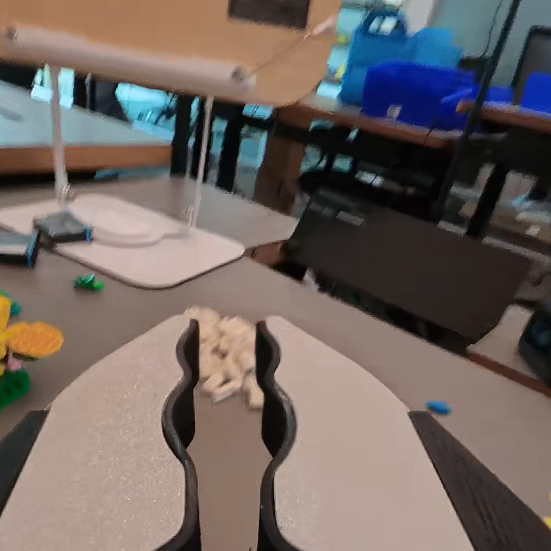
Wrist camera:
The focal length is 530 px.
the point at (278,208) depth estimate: 3162 mm
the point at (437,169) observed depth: 1933 mm
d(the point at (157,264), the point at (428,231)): 286 mm
